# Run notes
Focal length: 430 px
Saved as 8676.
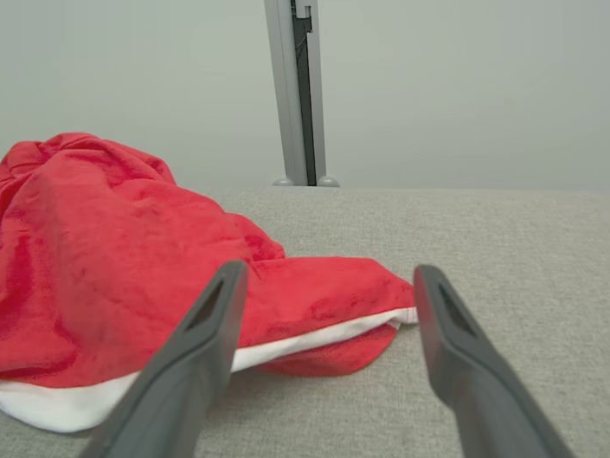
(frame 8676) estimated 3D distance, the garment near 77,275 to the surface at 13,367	0.06m.
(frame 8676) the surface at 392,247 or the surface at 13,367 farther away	The surface at 392,247.
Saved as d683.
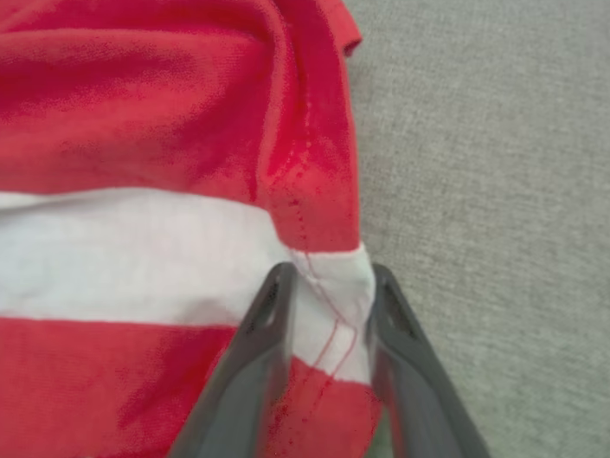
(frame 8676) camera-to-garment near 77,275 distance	0.20m.
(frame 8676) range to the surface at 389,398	0.19m.
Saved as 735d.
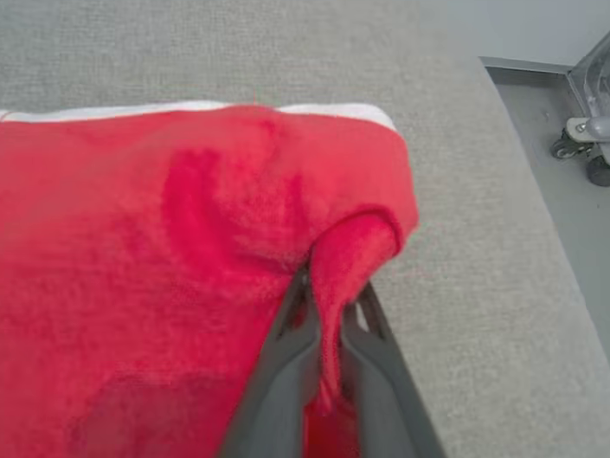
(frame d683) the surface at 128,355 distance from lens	0.09m.
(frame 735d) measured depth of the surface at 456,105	0.21m.
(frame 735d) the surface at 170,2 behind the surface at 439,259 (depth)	0.03m.
